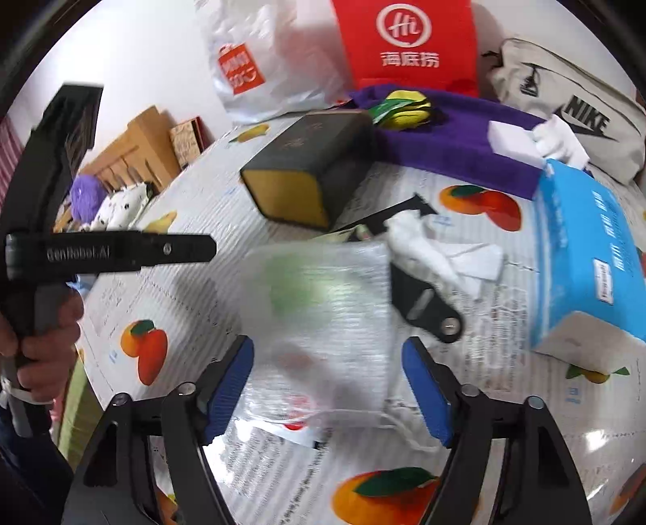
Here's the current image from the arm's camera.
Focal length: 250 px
Query: which of the point at column 501, row 164 and the point at column 214, row 233 does the camera see from farther away
Result: point at column 214, row 233
Query: What is the true 3D distance from the point at column 501, row 164 to the point at column 177, row 171 in centimeters? Digits only.
Result: 99.1
Query: What's the depth of the point at column 177, row 171 in this frame in centimeters? Digits only.
Result: 76.4
Query: What's nearer the camera in this picture, the point at column 440, row 170 or the point at column 145, row 250?
Result: point at column 145, row 250
Query: Please estimate how far the point at column 145, row 250 lies from the point at column 512, row 183. (in centimeters) Digits only.
Result: 29.2
Query: What's the distance between the point at column 306, row 160 and the point at column 440, row 170 in centimeters? Digits only.
Result: 14.2
Query: How much distance separates the camera from the point at column 306, row 160 in centimeters? Digits only.
Result: 16.6
